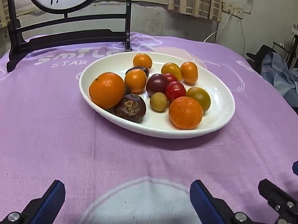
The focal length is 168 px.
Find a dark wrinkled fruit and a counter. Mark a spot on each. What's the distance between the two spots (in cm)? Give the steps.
Dark wrinkled fruit: at (130, 107), depth ≈ 20.3 cm
Counter: at (47, 134), depth ≈ 20.5 cm
Difference in the image plane ≈ 11.4 cm
Depth difference = 20.5 - 20.3 = 0.2 cm
Straight-line distance = sqrt(difference in the image plane^2 + depth difference^2) = sqrt(11.4^2 + 0.2^2) = 11.4 cm
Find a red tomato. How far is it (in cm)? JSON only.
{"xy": [175, 91], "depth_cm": 21.4}
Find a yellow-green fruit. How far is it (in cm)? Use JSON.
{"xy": [199, 98], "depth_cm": 21.8}
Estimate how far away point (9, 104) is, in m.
0.25
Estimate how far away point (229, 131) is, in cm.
22.4
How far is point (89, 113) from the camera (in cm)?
23.4
